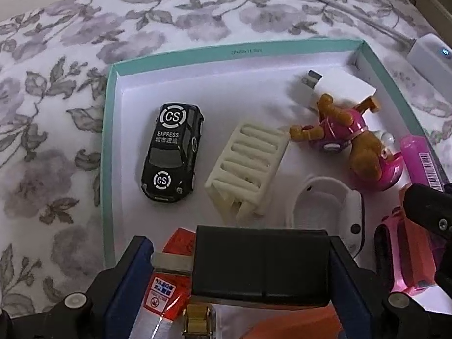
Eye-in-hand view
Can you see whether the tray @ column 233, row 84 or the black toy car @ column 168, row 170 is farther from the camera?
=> That would be the tray.
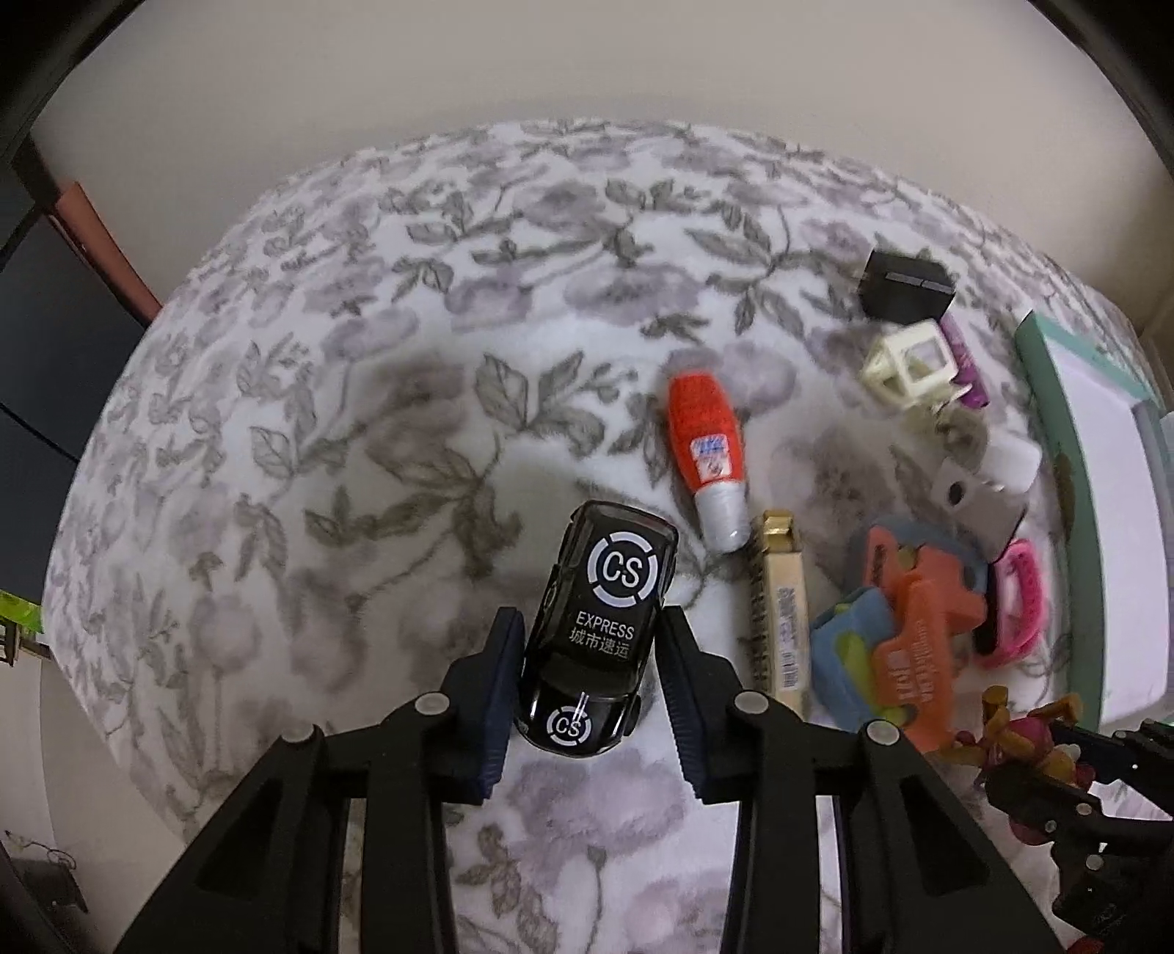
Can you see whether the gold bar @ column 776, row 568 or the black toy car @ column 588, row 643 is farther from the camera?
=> That would be the gold bar.
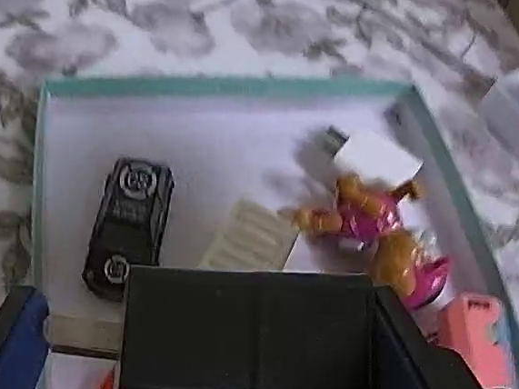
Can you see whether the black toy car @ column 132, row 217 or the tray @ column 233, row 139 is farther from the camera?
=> That would be the tray.
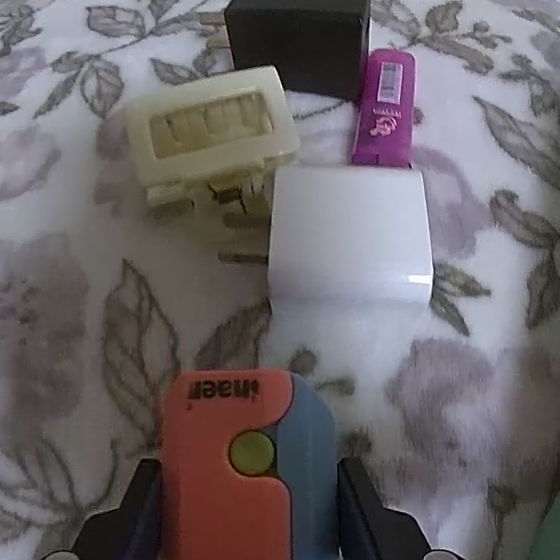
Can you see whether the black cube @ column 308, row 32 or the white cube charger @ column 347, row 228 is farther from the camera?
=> That would be the black cube.
